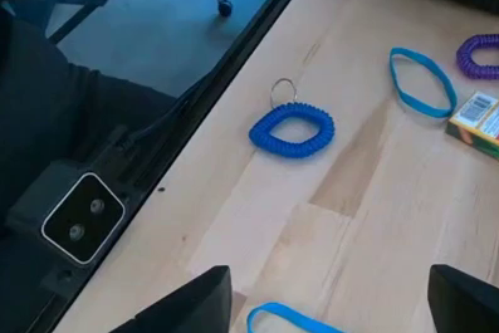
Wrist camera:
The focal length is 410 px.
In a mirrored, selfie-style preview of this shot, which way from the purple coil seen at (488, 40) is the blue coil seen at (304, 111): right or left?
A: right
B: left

A

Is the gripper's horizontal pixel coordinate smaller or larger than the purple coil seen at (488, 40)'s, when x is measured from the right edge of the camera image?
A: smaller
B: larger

B

